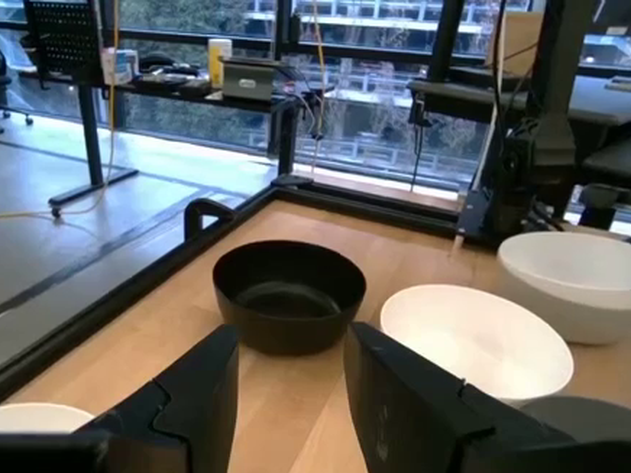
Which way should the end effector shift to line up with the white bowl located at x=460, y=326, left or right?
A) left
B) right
B

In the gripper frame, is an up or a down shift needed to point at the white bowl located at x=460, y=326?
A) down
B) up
A

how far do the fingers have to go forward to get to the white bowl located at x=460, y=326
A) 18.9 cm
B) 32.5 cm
B

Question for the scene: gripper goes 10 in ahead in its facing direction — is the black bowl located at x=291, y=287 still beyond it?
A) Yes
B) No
A

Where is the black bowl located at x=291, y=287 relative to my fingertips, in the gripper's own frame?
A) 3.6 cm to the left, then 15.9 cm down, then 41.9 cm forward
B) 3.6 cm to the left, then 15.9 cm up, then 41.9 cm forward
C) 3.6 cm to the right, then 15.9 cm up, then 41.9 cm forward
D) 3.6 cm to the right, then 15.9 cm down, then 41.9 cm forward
D

